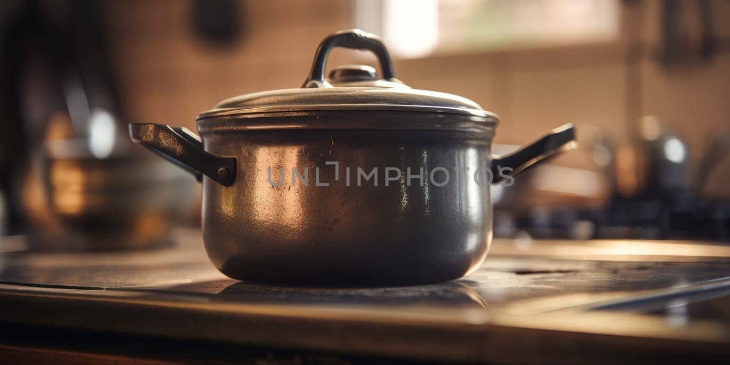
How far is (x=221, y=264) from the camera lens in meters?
0.68

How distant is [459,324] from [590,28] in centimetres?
236

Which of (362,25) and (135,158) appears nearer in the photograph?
(135,158)

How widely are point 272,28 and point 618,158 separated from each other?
1.91 meters

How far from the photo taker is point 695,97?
2.34 meters

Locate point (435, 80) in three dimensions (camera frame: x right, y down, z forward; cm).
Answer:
(27, -39, 293)

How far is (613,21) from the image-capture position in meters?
2.50

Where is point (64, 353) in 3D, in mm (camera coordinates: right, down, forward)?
(-234, 133, 605)

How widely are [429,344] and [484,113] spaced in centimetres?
27

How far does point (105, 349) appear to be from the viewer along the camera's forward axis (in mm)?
600

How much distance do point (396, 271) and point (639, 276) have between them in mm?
254

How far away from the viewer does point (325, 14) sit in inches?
129

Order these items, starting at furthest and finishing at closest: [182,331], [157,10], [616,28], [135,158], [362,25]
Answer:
1. [157,10]
2. [362,25]
3. [616,28]
4. [135,158]
5. [182,331]

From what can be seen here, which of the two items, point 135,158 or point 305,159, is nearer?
point 305,159

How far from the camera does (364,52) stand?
9.61ft

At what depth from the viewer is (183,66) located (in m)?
3.73

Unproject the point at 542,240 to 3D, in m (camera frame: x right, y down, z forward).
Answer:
(0.33, 0.11, 1.43)

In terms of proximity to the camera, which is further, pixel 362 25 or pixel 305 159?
pixel 362 25

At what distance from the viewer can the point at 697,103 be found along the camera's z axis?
7.66 ft

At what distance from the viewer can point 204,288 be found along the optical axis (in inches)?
26.0

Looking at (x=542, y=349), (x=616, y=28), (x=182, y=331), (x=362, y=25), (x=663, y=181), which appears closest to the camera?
(x=542, y=349)

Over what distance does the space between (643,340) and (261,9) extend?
128 inches

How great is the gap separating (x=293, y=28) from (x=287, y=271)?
2.85 meters
